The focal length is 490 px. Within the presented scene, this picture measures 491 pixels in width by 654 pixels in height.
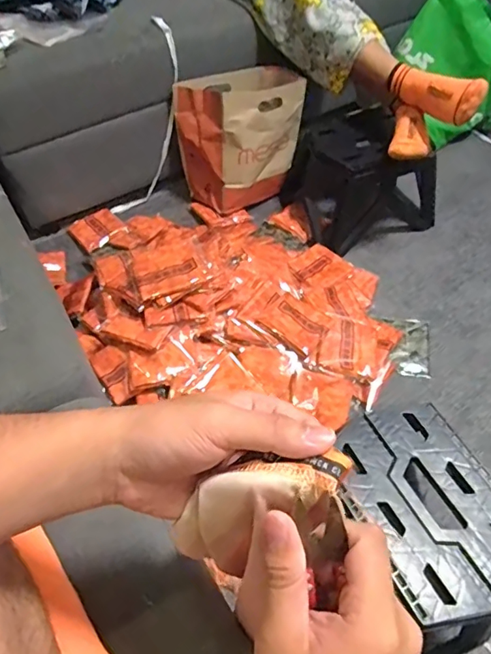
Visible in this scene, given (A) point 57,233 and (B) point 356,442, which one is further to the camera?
(A) point 57,233

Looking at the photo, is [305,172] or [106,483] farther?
[305,172]

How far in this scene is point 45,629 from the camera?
1.145 feet

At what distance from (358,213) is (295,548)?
3.343ft

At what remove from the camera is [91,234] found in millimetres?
1308

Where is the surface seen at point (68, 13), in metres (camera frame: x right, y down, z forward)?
(-0.391, -0.695, 1.087)

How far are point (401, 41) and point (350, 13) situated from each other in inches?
14.40

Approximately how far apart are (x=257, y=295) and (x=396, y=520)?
0.53 meters

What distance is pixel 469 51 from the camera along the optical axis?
1.29 metres

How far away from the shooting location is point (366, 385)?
38.00 inches

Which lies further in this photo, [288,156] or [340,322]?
[288,156]

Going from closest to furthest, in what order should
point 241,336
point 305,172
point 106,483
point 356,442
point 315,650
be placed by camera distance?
1. point 315,650
2. point 106,483
3. point 356,442
4. point 241,336
5. point 305,172

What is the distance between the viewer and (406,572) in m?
0.60

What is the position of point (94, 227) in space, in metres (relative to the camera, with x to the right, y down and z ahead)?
(-0.402, -0.265, 1.306)

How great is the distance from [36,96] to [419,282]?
0.95 metres

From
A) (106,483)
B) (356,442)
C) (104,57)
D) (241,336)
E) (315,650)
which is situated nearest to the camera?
(315,650)

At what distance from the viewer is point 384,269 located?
46.98 inches

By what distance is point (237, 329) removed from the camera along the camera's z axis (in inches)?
38.07

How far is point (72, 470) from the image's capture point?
0.872 ft

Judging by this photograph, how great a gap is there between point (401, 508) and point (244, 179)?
0.87m

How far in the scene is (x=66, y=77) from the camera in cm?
106.5

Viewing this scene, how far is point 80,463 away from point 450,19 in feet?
4.83

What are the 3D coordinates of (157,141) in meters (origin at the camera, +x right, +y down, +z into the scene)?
(-0.224, -0.472, 1.252)
